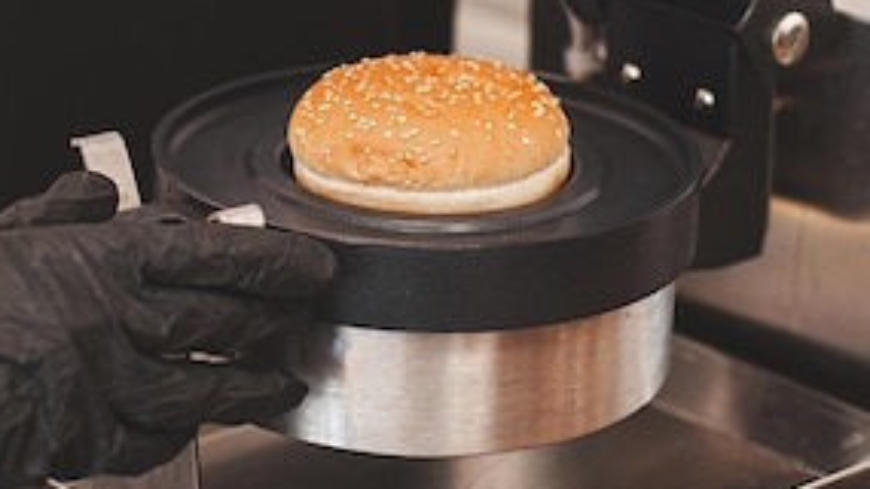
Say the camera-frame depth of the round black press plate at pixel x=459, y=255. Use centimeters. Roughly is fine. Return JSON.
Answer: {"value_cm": 129}
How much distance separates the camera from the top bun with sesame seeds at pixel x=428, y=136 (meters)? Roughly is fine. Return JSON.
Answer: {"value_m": 1.34}
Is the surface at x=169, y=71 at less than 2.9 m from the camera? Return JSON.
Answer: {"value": true}
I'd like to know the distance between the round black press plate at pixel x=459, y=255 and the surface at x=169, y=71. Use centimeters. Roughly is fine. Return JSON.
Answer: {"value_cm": 34}
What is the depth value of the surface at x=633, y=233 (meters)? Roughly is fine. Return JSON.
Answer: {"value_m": 1.31}
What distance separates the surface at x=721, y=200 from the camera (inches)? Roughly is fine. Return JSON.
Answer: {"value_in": 57}
